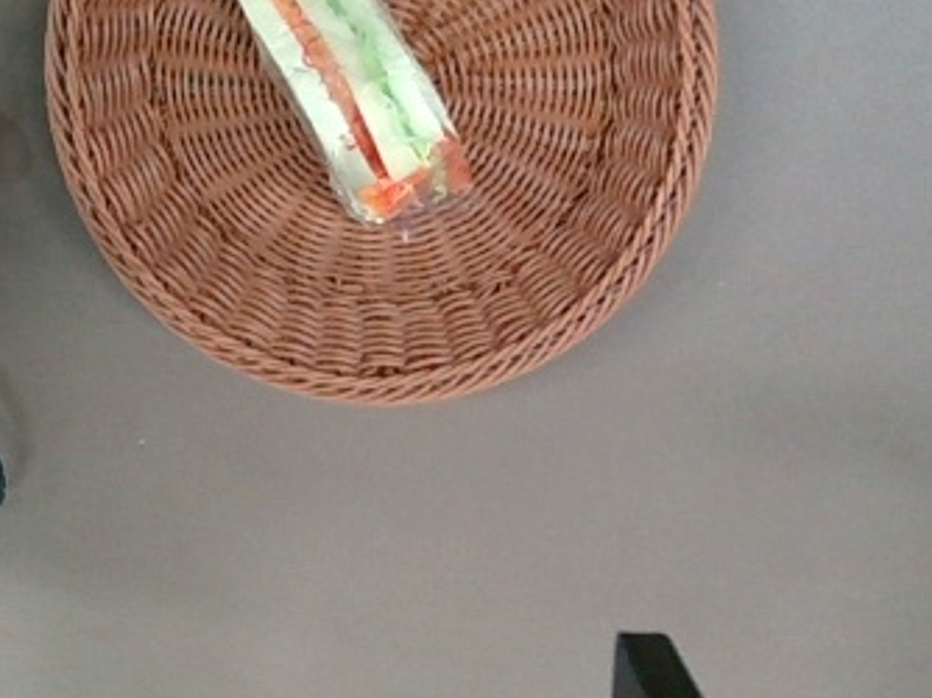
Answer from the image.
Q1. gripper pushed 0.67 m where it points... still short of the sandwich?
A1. no

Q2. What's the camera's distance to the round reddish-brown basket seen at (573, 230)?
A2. 0.521 m

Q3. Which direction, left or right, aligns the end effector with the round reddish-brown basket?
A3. right

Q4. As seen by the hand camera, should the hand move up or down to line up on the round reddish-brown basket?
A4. up

